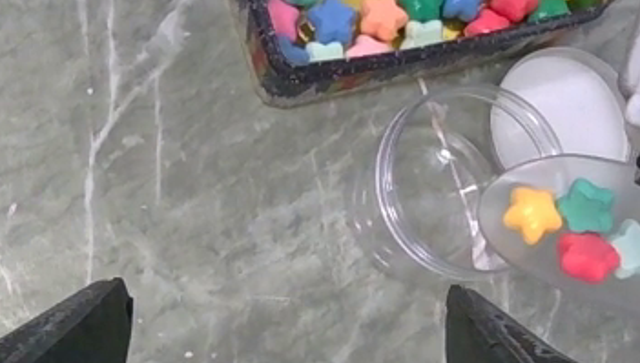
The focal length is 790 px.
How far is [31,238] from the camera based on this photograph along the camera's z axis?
1.113 feet

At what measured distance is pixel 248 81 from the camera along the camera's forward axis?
0.375 m

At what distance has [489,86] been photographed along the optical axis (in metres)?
0.401

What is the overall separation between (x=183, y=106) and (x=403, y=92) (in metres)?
0.109

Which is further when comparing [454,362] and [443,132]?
[443,132]

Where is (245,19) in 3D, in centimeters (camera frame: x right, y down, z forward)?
(-3.4, -7.4, 36.4)

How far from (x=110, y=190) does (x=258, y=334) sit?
93 mm

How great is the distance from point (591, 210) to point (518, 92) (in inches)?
4.35

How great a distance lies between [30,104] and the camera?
349 mm

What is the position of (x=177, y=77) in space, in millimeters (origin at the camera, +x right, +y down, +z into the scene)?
(-66, -48, 367)

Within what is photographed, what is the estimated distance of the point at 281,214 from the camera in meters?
0.368

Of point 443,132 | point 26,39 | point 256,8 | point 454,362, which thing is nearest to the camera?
point 454,362

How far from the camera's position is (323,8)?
369 millimetres

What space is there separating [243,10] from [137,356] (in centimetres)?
16.3

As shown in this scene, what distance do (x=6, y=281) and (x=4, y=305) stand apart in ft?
0.033

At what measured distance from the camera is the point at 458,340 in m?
0.137

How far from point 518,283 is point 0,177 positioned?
24.8 cm

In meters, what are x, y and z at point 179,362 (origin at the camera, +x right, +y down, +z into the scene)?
(-0.062, 0.080, 0.345)

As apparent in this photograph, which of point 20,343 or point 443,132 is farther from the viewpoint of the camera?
point 443,132

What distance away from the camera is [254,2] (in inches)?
13.07

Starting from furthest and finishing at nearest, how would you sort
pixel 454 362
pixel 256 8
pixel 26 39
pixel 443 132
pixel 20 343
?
pixel 443 132 > pixel 26 39 > pixel 256 8 > pixel 454 362 > pixel 20 343

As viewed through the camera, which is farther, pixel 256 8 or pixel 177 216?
pixel 177 216

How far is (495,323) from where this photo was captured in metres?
0.119
